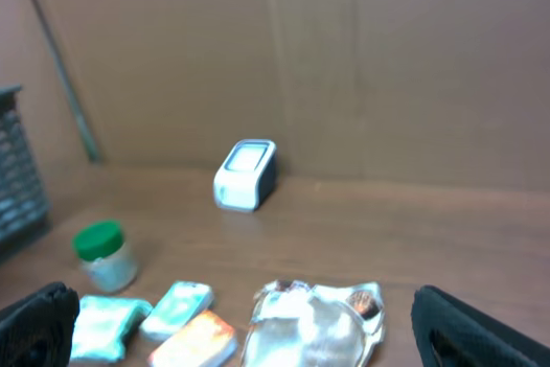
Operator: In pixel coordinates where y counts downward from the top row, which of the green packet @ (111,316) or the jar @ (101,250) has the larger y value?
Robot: the green packet
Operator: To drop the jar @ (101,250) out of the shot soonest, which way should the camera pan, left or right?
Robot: right
